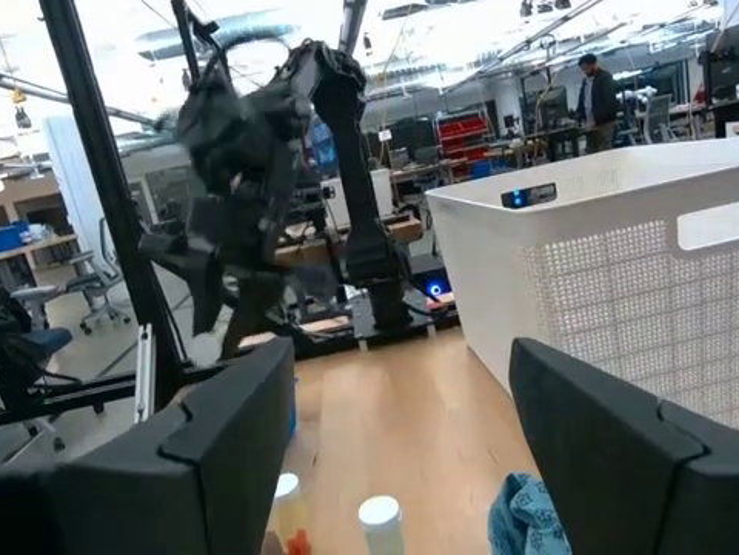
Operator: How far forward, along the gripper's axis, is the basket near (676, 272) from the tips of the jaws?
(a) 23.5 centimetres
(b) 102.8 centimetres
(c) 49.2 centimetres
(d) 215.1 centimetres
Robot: a
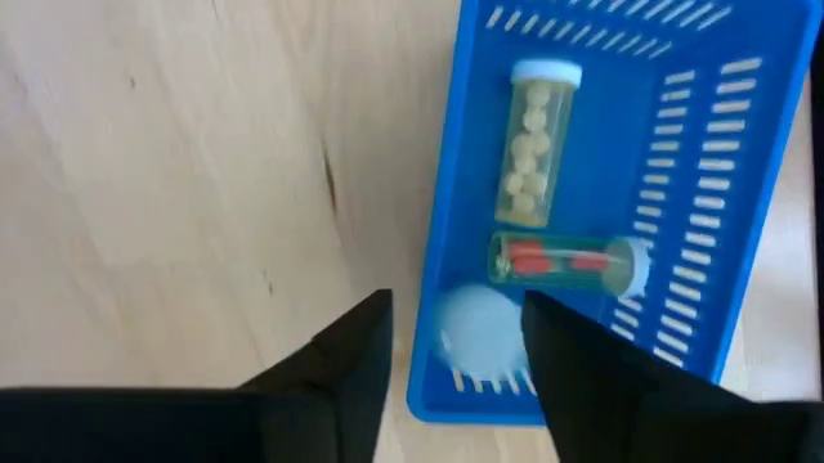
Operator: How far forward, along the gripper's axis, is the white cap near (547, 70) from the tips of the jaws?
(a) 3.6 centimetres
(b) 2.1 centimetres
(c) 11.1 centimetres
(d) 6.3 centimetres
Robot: c
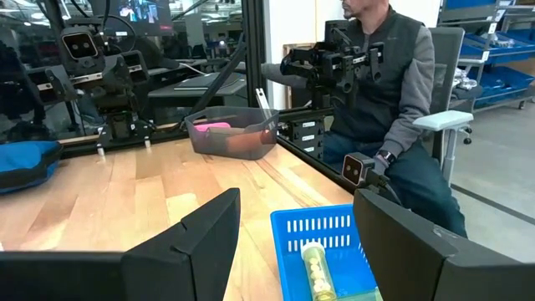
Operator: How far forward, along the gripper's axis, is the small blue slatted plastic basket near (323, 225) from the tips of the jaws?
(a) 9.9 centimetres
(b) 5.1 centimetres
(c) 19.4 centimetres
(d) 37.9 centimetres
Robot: c
